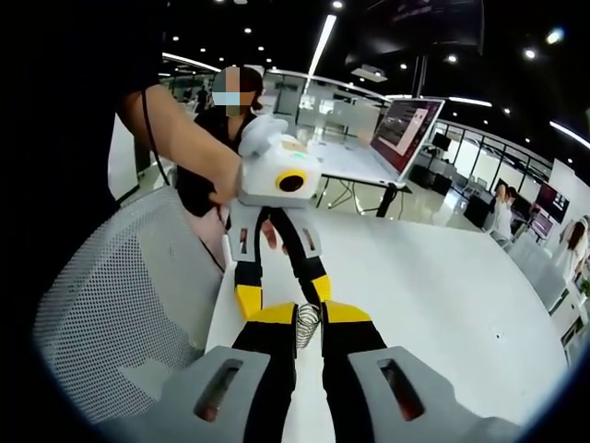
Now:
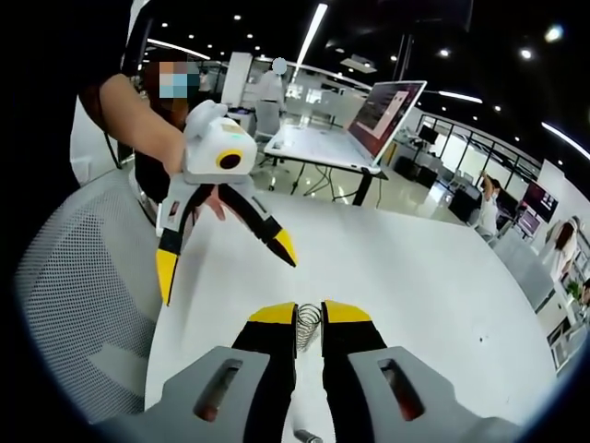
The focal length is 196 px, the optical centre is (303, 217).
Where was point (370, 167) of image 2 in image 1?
[396, 182]
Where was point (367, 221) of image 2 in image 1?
[393, 233]
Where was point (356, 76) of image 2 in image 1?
[367, 85]
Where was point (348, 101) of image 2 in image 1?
[360, 110]
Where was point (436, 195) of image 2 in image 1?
[451, 202]
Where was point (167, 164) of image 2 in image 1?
[218, 184]
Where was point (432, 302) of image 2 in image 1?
[454, 304]
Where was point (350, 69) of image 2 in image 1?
[361, 79]
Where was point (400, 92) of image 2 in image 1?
[420, 110]
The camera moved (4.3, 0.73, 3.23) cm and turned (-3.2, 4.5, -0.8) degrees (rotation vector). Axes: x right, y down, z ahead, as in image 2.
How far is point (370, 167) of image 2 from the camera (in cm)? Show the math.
Match in image 1: (396, 182)
Lens distortion: too large to triangulate
Depth by eye ≈ 41.0 cm
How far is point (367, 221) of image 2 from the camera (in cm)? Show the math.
Match in image 1: (393, 233)
Lens distortion: too large to triangulate
Depth by eye ≈ 52.0 cm
